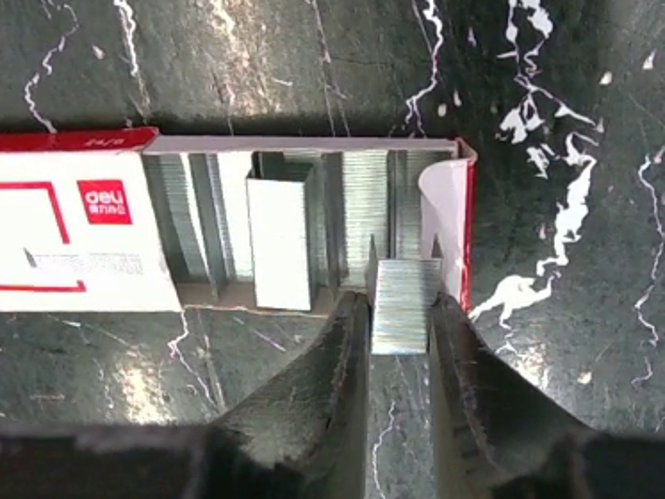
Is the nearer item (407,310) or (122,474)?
(122,474)

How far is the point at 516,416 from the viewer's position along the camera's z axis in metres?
0.082

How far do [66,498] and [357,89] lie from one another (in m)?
0.113

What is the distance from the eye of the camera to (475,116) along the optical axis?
0.135 metres

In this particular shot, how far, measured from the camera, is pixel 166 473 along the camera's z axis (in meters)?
0.035

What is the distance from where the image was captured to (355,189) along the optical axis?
0.478ft

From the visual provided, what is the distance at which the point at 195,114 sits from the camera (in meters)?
0.146

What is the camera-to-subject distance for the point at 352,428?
92 millimetres

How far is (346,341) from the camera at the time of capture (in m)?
0.115

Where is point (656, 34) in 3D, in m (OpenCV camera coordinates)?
(0.059, -0.039, 0.120)

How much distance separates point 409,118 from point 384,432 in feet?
0.286

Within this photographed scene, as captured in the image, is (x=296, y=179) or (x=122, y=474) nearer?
(x=122, y=474)

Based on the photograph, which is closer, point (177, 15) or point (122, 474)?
point (122, 474)

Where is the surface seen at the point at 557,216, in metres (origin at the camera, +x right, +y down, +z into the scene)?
(0.047, -0.007, 0.143)

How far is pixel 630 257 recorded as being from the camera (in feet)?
0.475

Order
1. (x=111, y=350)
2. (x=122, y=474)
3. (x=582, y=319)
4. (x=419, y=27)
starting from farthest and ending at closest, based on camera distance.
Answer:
(x=111, y=350) → (x=582, y=319) → (x=419, y=27) → (x=122, y=474)

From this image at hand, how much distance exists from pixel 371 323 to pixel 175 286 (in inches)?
1.86

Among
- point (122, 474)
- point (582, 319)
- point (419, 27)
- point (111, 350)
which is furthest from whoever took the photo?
point (111, 350)

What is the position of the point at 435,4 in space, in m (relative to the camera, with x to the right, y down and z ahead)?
(0.019, -0.045, 0.125)

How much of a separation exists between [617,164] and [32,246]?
4.88 inches

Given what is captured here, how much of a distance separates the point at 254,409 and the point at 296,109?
7.1 centimetres

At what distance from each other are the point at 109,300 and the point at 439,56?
90mm

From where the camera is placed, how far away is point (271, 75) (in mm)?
139
